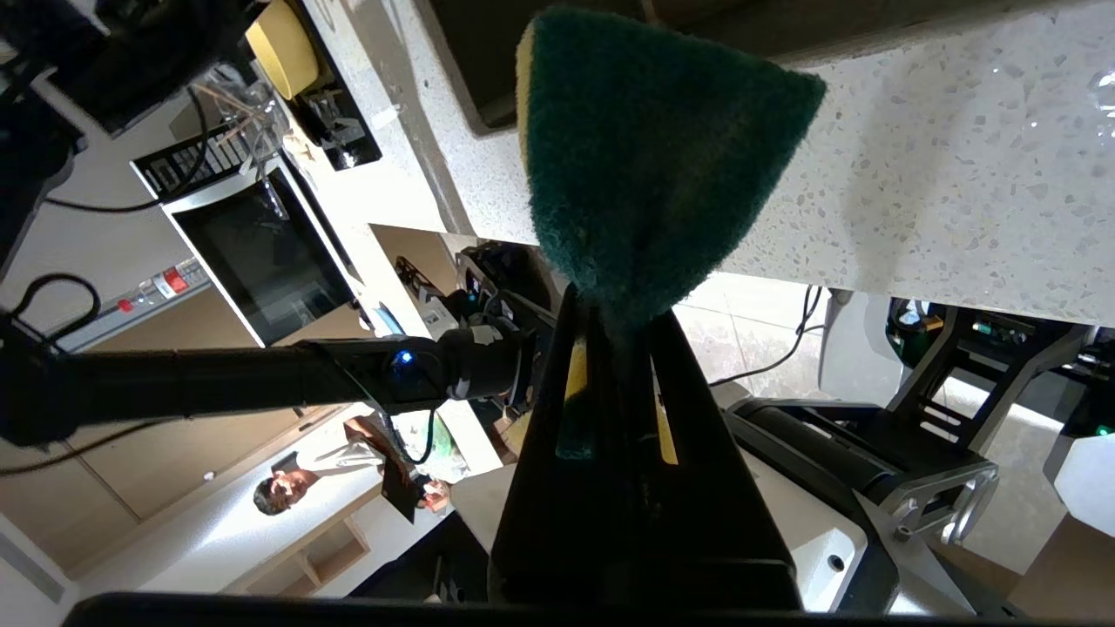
Question: Please check if the sponge's width goes beyond 0.02 m. True or false?
Answer: True

Question: I want to know how far the sponge at (664, 118) is from the yellow bowl at (276, 36).
Answer: Approximately 0.716 m

Question: Is the sponge or the yellow bowl the nearer one?
Answer: The sponge

